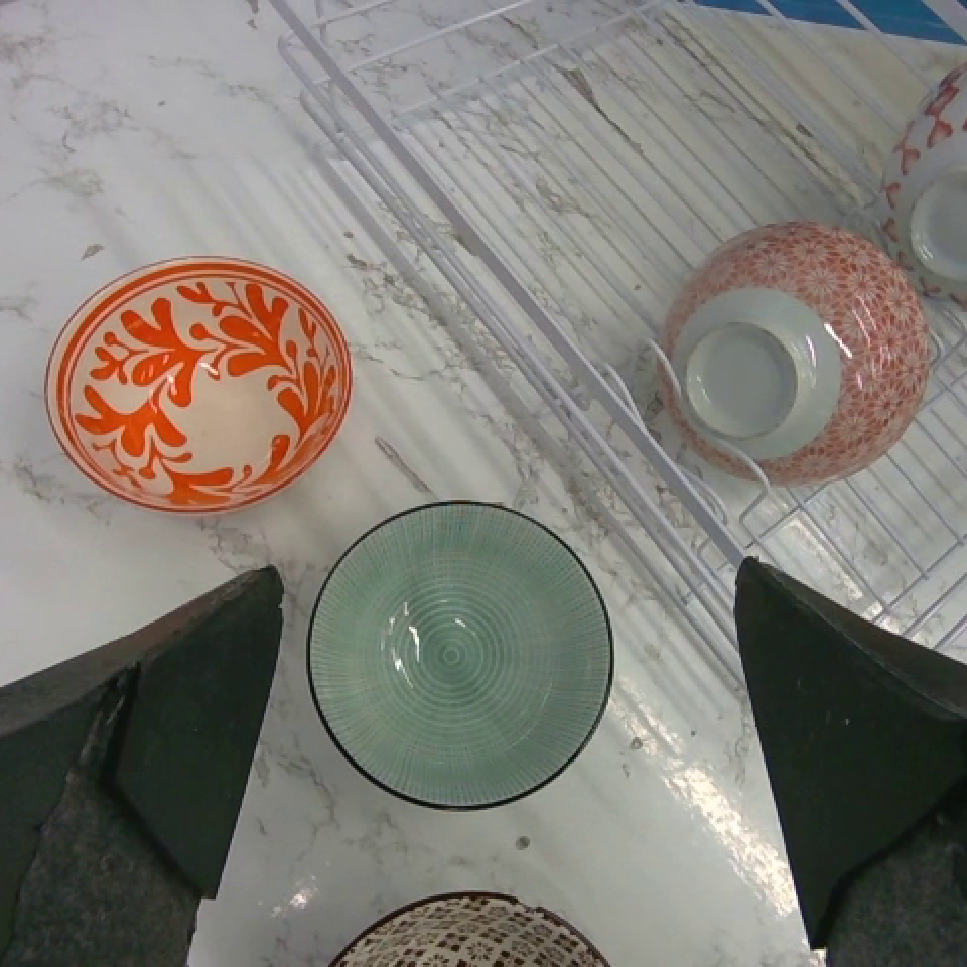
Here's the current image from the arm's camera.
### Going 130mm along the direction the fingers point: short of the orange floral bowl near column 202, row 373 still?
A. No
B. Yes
B

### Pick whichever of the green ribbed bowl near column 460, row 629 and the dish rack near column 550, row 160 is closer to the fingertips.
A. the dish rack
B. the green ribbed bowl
B

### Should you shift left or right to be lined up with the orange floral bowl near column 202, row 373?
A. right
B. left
B

